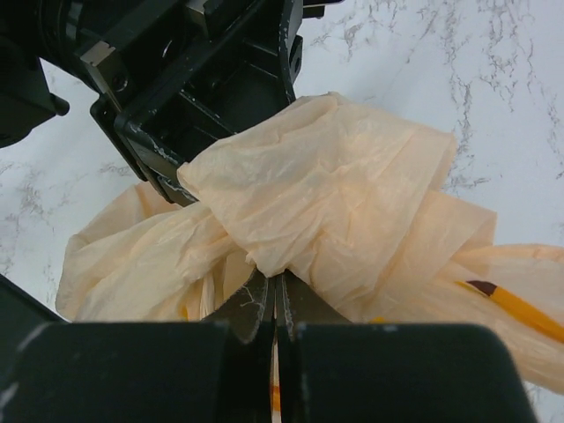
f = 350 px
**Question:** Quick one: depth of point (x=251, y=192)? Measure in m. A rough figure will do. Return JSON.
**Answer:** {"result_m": 0.12}

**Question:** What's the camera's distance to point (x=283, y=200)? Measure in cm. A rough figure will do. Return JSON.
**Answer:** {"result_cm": 13}

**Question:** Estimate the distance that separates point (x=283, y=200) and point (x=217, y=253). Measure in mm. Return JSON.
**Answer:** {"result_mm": 39}

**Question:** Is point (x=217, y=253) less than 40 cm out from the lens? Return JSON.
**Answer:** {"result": true}

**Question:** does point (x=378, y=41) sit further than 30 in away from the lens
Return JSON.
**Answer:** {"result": false}

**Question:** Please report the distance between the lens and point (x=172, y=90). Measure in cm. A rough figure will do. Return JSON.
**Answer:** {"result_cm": 12}

